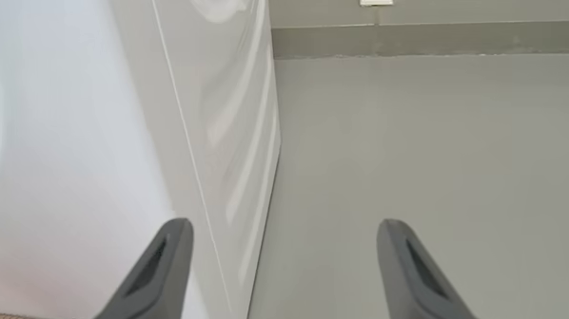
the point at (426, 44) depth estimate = 106.7 cm.
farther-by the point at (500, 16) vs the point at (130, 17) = 79.5 cm.
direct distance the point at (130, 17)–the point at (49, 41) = 4.3 cm.
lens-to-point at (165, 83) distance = 29.7 cm.
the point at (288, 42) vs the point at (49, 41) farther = The point at (288, 42).
